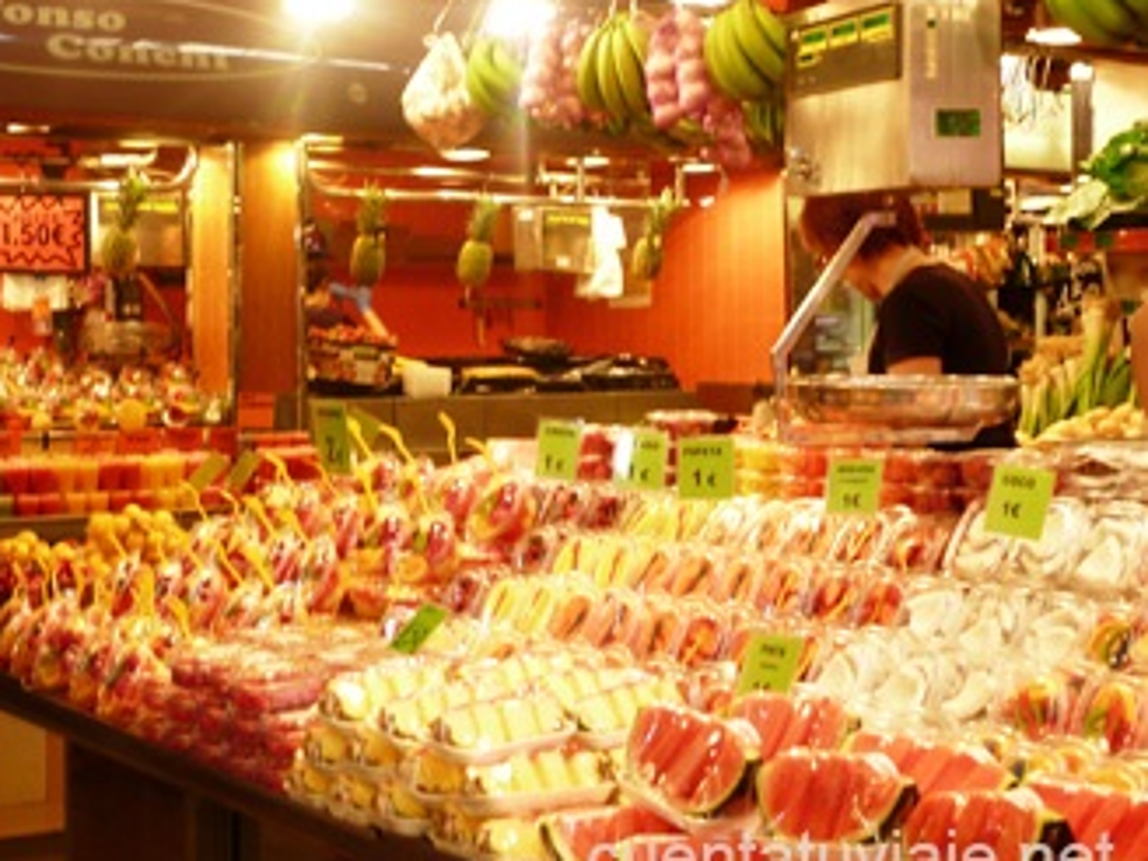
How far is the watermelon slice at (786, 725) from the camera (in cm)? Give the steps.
Endpoints: (731, 709), (856, 727)
Physical span: about 17.0 cm
Span in the image = sqrt((856 - 731)^2 + (727 - 709)^2) = 126 px
Focal length: about 2010 px
Depth = focal length * physical span / span in the image = 2010 * 17.0 / 126 = 271.2 cm
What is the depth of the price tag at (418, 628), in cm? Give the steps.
Endpoints: (395, 652), (441, 606)
Physical span: about 11.8 cm
Span in the image = sqrt((441 - 395)^2 + (652 - 606)^2) = 65 px
Depth = focal length * physical span / span in the image = 2010 * 11.8 / 65 = 364.9 cm
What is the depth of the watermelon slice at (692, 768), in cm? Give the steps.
Endpoints: (625, 756), (759, 756)
Physical span: about 17.6 cm
Span in the image = 759 - 625 = 134 px
Depth = focal length * physical span / span in the image = 2010 * 17.6 / 134 = 264.0 cm
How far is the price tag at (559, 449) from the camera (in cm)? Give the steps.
Endpoints: (560, 419), (560, 480)
Physical span: about 13.0 cm
Span in the image = 480 - 419 = 61 px
Depth = focal length * physical span / span in the image = 2010 * 13.0 / 61 = 428.4 cm
